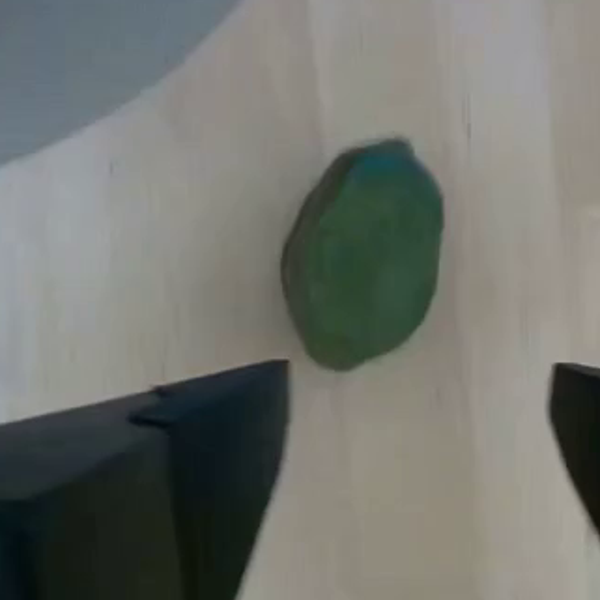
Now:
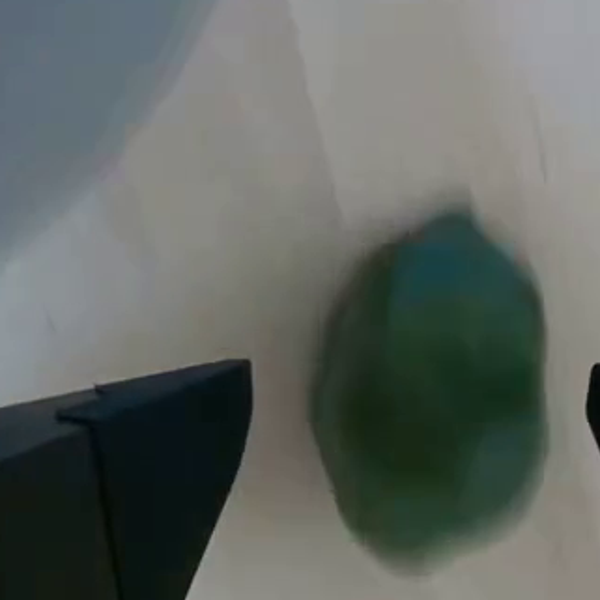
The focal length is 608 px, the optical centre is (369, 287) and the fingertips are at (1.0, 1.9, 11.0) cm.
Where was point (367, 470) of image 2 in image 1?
[314, 293]
